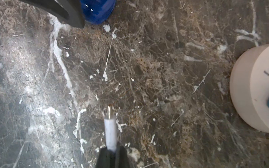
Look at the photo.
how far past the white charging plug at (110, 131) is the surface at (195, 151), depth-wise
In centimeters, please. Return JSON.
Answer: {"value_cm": 11.6}
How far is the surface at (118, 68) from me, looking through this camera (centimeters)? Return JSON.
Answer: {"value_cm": 18.7}
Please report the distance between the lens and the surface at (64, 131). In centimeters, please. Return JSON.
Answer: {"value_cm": 17.6}
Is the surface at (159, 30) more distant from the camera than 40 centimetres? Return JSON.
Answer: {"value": false}
